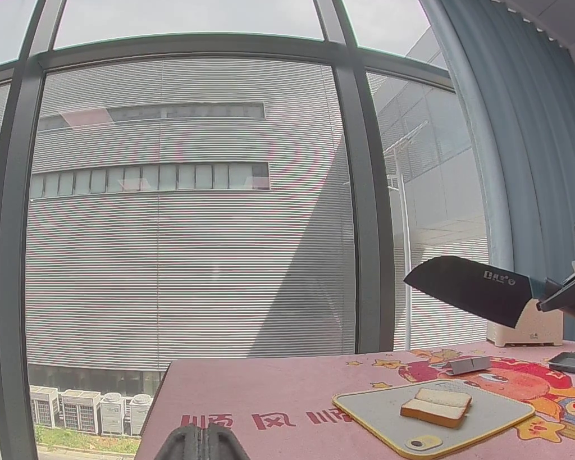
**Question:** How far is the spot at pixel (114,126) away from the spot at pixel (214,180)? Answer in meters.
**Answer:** 0.499 m

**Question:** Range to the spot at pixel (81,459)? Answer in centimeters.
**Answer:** 74.9 cm

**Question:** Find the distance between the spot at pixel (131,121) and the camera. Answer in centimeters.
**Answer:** 110.1 cm

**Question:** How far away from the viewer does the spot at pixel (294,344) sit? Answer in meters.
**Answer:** 1.119 m

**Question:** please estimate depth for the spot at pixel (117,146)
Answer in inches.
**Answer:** 41.9 in

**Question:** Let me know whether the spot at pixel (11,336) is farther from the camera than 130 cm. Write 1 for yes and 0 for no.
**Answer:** 0

